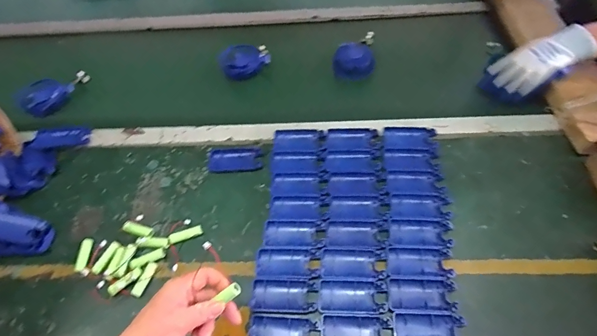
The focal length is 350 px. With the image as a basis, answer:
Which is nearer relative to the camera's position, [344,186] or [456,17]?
[344,186]

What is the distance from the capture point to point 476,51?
89.1 centimetres

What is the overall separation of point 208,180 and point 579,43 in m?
0.690

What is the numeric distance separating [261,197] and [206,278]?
0.208 meters

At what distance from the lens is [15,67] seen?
0.868 m

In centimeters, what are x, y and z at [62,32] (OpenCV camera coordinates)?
(-60.5, -34.8, 90.2)

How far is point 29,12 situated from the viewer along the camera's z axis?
1.077 metres

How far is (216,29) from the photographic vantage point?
0.893 m

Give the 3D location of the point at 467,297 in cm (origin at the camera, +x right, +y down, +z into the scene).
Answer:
(23.4, 18.0, 48.8)

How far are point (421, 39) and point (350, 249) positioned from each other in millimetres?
623

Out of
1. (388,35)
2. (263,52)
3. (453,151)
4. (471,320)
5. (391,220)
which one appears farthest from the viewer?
(388,35)

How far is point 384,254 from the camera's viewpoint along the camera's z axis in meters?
0.524

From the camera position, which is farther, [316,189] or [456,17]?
[456,17]

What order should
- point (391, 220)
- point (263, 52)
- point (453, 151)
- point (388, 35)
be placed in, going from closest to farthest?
1. point (391, 220)
2. point (453, 151)
3. point (263, 52)
4. point (388, 35)

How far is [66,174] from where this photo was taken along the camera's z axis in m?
0.646

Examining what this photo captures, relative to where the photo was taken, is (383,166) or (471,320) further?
(383,166)

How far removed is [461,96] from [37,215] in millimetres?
993

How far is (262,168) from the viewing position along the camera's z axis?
0.624m

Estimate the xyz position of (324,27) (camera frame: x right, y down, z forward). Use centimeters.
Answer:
(6.4, -35.3, 88.5)

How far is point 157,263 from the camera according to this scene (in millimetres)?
539

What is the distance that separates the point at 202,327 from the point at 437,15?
842 millimetres

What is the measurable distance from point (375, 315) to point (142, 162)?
47.8 cm

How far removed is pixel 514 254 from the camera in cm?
51.9
